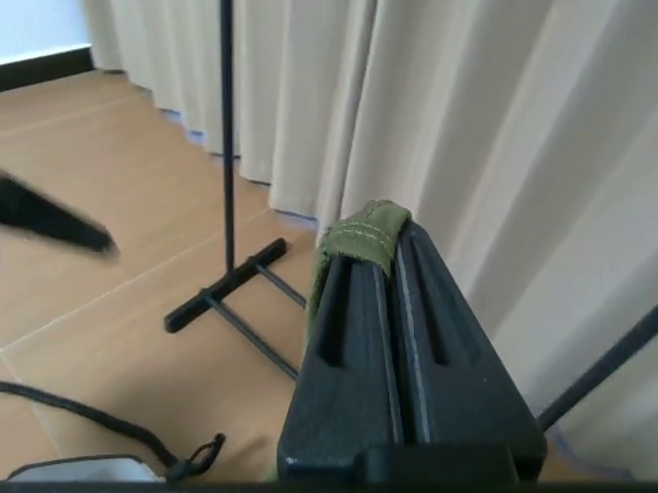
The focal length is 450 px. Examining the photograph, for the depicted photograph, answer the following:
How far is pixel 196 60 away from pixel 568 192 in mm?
948

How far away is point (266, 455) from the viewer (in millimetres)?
898

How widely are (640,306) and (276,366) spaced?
0.730 m

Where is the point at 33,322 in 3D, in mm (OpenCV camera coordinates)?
(-687, 178, 1070)

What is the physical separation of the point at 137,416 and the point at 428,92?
0.874 m

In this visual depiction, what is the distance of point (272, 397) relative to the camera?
96.7 centimetres

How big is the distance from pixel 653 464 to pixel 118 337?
1.205 m

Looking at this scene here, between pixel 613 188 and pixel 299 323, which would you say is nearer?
pixel 613 188

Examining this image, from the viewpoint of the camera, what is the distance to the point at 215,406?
95.2cm

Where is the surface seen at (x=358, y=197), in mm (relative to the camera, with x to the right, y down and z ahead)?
(70, -111, 1034)

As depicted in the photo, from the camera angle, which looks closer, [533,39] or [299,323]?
[533,39]

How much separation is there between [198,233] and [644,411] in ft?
3.690

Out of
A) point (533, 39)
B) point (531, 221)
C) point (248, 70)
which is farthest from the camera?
point (248, 70)

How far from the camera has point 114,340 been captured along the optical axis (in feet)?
3.459

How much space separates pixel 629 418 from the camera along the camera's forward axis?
2.992 ft

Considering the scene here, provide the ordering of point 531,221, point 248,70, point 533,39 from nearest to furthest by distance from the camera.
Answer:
point 533,39 < point 531,221 < point 248,70

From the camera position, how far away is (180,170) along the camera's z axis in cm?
138.5

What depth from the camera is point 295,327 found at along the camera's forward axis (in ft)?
3.527

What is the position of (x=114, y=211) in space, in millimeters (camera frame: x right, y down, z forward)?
(-591, -96, 1266)

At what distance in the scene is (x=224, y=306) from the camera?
3.596 feet

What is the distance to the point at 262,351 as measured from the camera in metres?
1.015

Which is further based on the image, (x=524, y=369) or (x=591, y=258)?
(x=524, y=369)

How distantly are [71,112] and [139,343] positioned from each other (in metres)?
0.925
